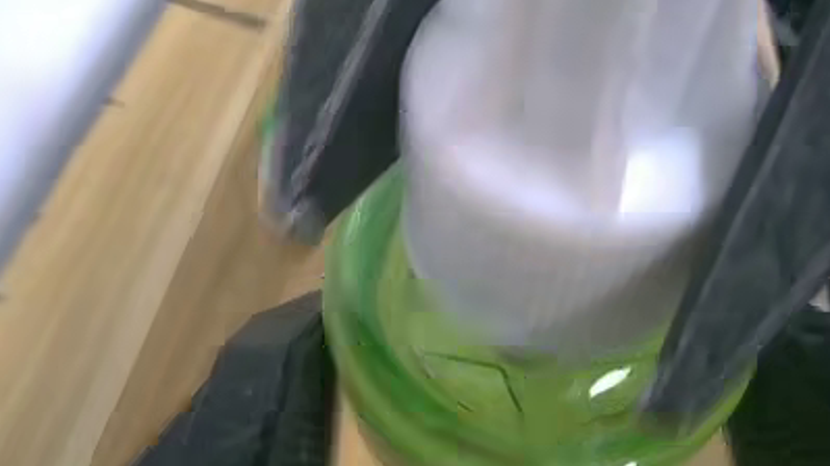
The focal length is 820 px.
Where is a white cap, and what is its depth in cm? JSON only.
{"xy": [579, 78], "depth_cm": 5.2}
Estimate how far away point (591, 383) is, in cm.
6.5
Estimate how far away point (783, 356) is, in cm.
6.9
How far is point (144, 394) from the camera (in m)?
0.245
